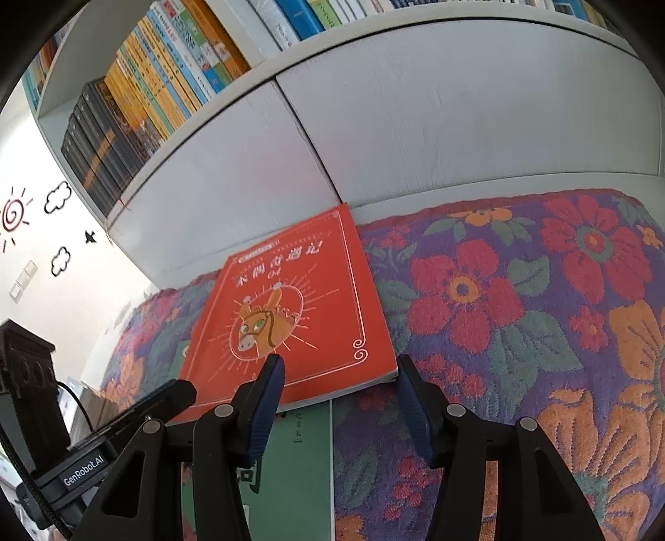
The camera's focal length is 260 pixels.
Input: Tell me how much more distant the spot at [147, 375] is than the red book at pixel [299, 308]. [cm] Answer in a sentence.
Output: It's 4.7 centimetres deeper.
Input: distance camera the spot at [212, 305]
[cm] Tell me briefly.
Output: Maybe 23.5 centimetres.
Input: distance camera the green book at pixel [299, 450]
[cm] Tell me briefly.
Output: Close to 11.5 centimetres.
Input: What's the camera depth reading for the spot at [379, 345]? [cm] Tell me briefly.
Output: Depth: 12.5 centimetres.
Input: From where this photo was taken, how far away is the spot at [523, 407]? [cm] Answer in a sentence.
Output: It's 8.3 centimetres away.
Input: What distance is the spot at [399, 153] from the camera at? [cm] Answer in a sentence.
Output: The depth is 22.3 centimetres.
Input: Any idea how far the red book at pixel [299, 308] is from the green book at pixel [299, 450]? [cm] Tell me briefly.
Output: Approximately 9.3 centimetres.
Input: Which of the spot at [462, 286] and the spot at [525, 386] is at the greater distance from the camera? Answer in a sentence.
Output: The spot at [462, 286] is more distant.
